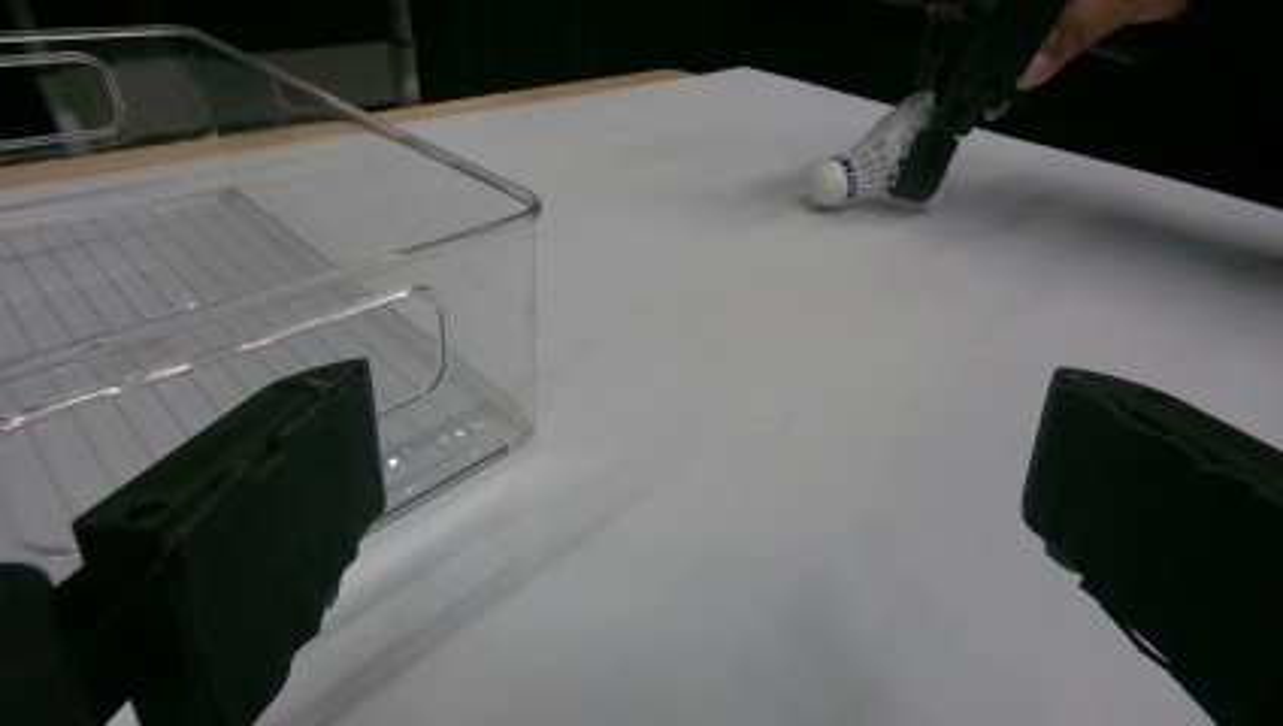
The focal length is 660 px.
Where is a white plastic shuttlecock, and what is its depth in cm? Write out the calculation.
Location: (851, 176)
Edge pixels: (820, 204), (928, 121)
Apparent size = sqrt((928 - 820)**2 + (204 - 121)**2) = 136 px
Actual size ~ 7.5 cm
Depth = focal length * actual size / apparent size = 660 * 7.5 / 136 = 36.4 cm
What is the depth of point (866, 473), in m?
0.212
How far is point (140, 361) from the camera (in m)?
0.114
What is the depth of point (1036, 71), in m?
0.332
